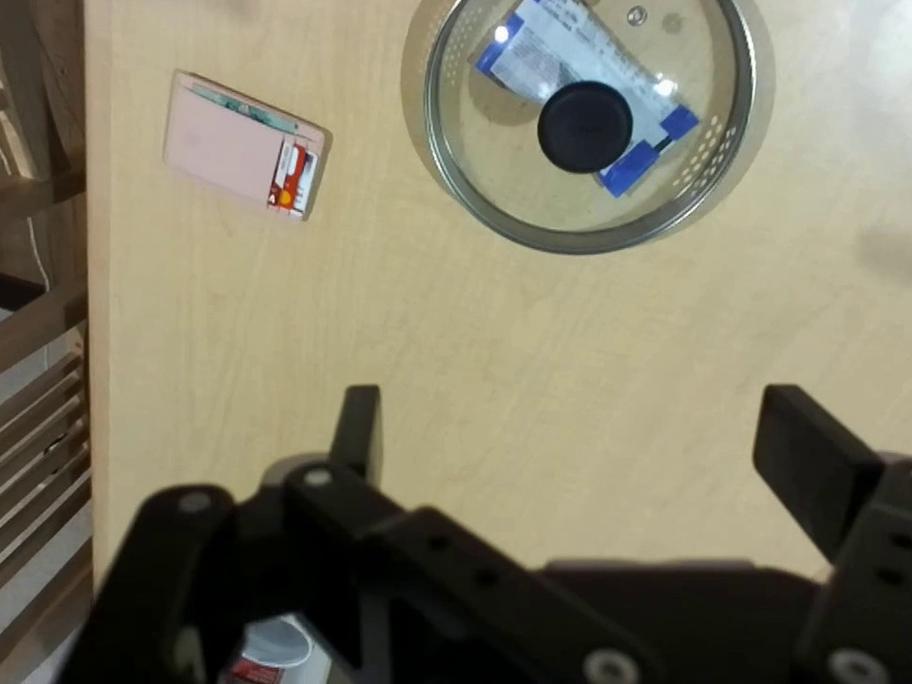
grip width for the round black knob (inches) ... 2.1
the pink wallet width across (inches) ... 2.9
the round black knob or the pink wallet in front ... round black knob
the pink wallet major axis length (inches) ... 4.6
